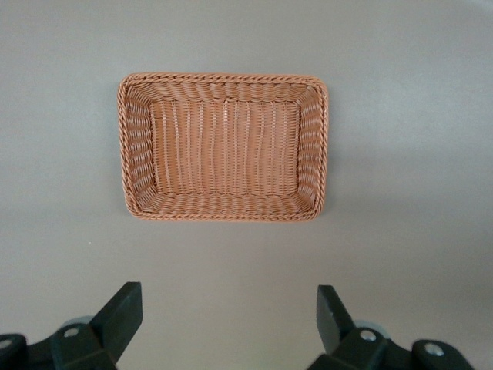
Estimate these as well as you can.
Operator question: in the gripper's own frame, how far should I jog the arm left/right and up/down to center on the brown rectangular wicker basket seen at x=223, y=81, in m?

Shift 0.031 m to the left and 0.206 m up.

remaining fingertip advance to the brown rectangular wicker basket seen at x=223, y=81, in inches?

13.2 in or so.

